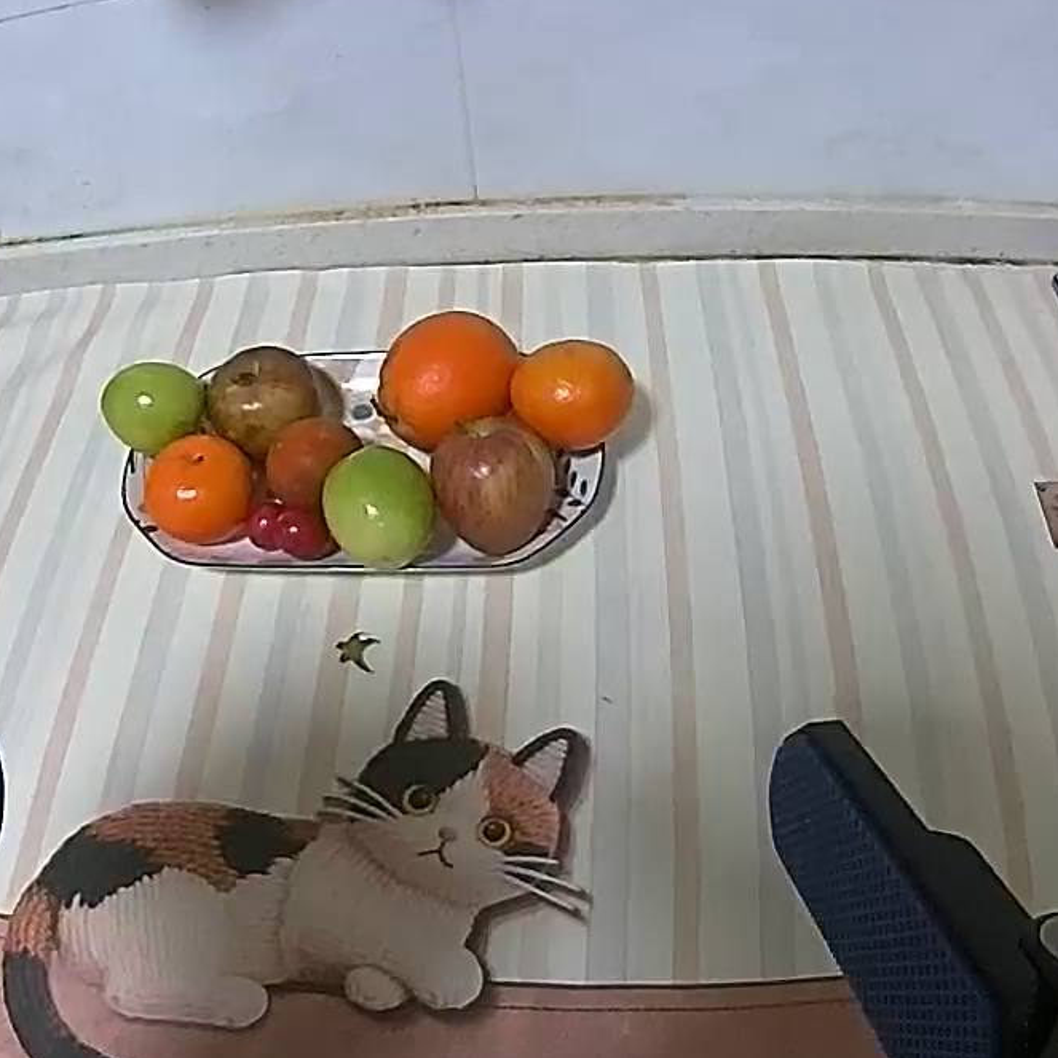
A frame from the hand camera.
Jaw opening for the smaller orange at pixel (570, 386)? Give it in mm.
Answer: ~60mm
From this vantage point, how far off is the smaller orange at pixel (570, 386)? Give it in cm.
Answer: ~50.5cm
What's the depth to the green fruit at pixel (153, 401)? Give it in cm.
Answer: ~55.5cm
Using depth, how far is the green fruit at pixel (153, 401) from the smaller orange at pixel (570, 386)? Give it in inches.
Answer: ~9.2in
